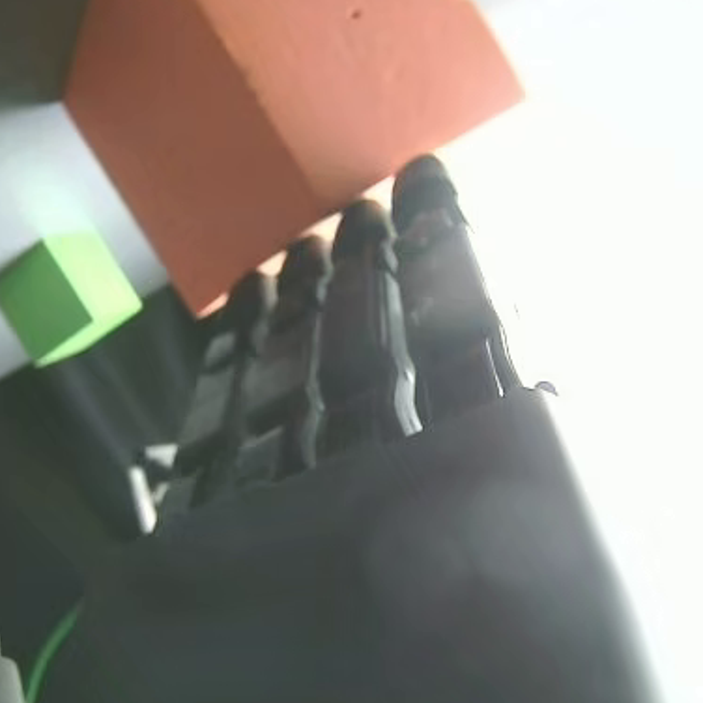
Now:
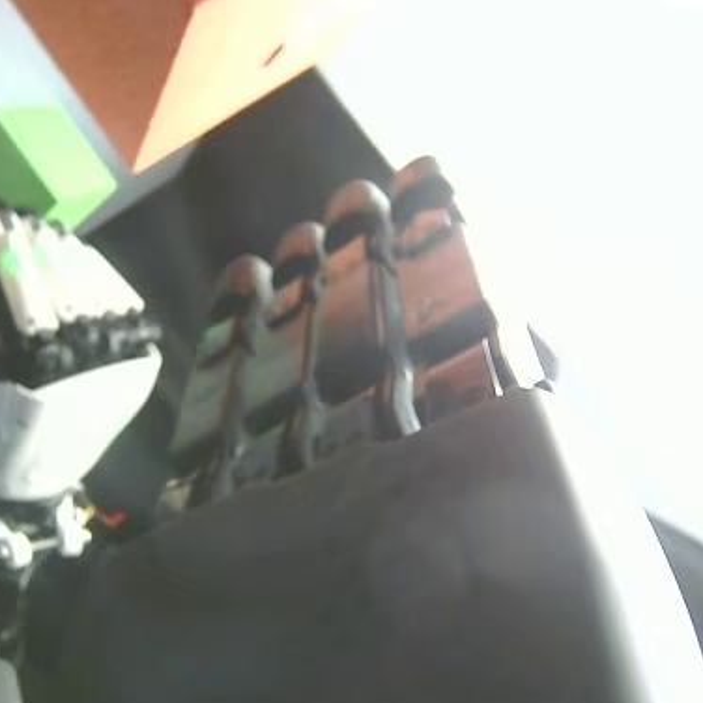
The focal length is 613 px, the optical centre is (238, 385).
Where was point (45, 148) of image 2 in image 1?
[83, 271]
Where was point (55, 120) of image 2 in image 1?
[90, 245]
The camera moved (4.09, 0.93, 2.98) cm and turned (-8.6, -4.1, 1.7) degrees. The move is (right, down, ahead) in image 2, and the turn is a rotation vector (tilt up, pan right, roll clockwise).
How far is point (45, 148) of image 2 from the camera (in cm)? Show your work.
In image 1: (83, 271)
Lens distortion: small
Corrected for the turn = (83, 271) rotated by (8.6, 4.1, -1.7) degrees = (119, 179)
Parallax in x = 119 − 45 = 74 px
Pixels from centre = 119 − 238 = -119 px
Depth = (focal length × move right − pixels from centre × move ahead) / parallax = (613 × 4.09 − (-119) × 2.98) / 74 = (2507.17 − (-354.62)) / 74 = 2861.79 / 74 = 38.7 cm
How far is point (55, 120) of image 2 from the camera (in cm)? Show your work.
In image 1: (90, 245)
Lens distortion: small
Corrected for the turn = (90, 245) rotated by (8.6, 4.1, -1.7) degrees = (124, 151)
Parallax in x = 124 − 55 = 69 px
Pixels from centre = 124 − 238 = -114 px
Depth = (focal length × move right − pixels from centre × move ahead) / parallax = (613 × 4.09 − (-114) × 2.98) / 69 = (2507.17 − (-339.72)) / 69 = 2846.89 / 69 = 41.3 cm
